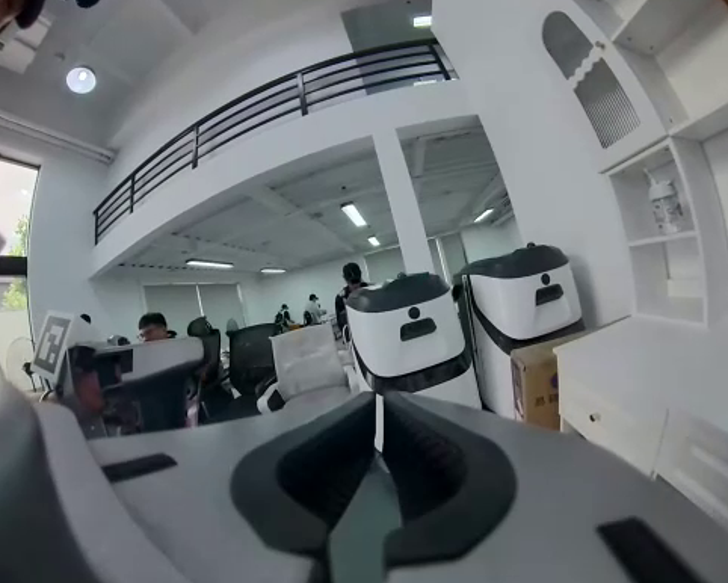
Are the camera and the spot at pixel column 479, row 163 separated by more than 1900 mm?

Yes

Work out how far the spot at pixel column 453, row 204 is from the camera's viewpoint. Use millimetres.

4836 mm

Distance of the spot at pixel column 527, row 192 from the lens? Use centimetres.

130.5 cm

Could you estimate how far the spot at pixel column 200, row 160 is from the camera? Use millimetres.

2345 mm

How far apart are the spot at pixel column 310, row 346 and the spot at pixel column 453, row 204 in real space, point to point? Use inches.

186.1 in

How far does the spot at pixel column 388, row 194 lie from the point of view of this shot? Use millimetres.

1785 mm

